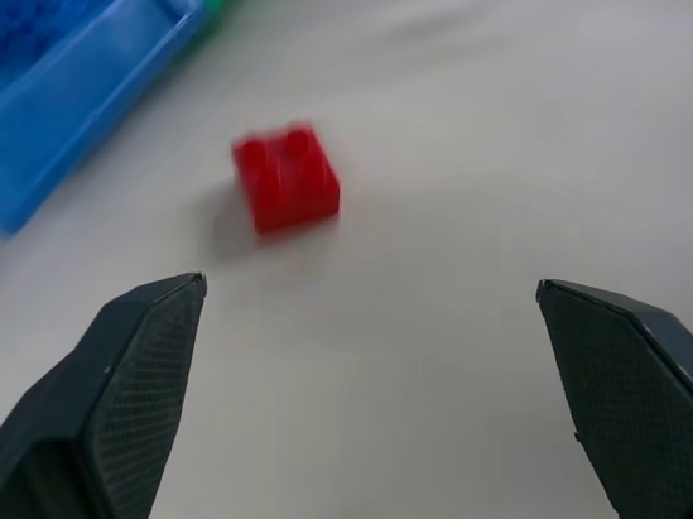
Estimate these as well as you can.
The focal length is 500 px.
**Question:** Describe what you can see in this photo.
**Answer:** A small red toy brick sits on a plain white surface, with part of a blue container in the top left corner. Two dark gripper fingers with textured inner faces reach in from the lower left and lower right. The picture is slightly blurry.

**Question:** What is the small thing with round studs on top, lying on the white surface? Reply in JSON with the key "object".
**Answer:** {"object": "red toy brick"}

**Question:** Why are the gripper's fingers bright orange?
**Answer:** The gripper's fingers aren't orange; they are black or very dark grey.

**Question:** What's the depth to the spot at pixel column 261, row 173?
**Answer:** 18.0 centimeters.

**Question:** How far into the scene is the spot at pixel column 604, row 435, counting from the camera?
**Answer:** 7.9 centimeters or so.

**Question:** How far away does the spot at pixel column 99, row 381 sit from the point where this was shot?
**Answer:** The spot at pixel column 99, row 381 sits about 6.0 centimeters away.

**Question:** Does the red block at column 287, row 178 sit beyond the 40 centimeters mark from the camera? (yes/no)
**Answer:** no

